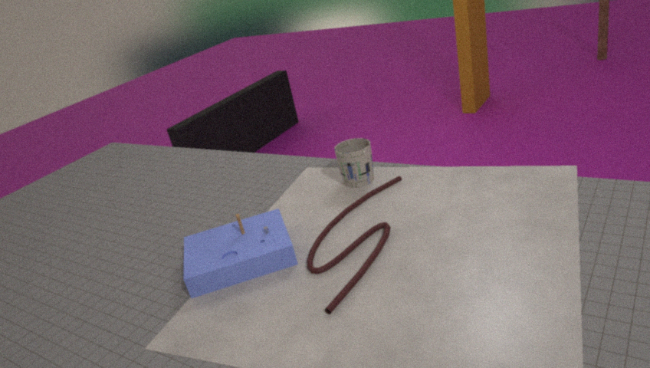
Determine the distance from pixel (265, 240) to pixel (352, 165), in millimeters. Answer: 171
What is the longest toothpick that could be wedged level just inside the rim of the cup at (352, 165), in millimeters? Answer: 46
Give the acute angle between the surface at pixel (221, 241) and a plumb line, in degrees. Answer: 90
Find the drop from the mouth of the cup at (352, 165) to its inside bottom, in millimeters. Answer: 50
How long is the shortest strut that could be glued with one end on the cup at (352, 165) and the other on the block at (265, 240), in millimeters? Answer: 111
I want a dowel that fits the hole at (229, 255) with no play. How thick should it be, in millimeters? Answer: 17
